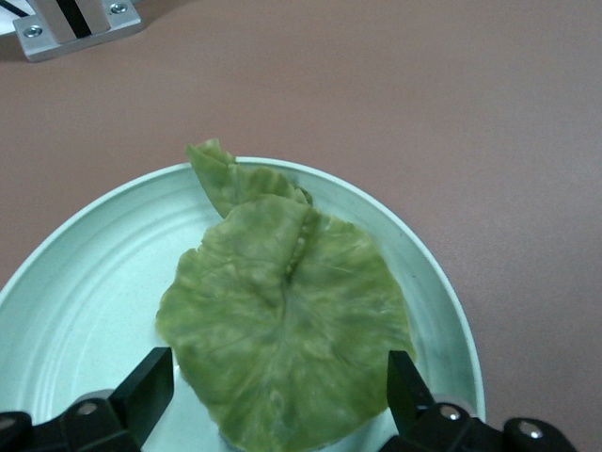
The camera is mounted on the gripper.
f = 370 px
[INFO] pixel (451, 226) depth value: 0.204 metres
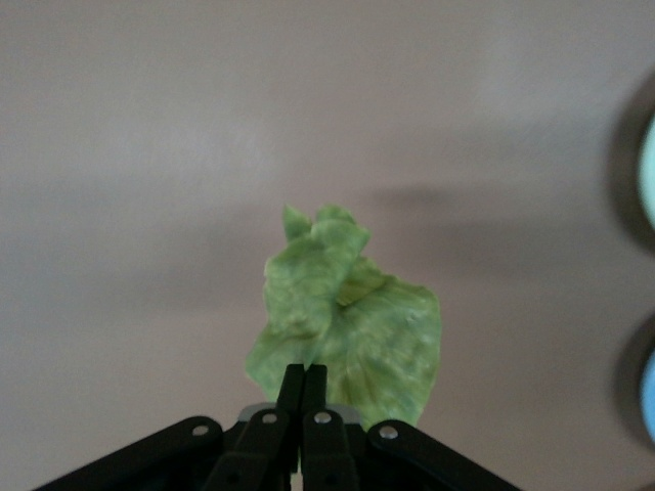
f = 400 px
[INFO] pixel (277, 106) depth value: 0.343 metres
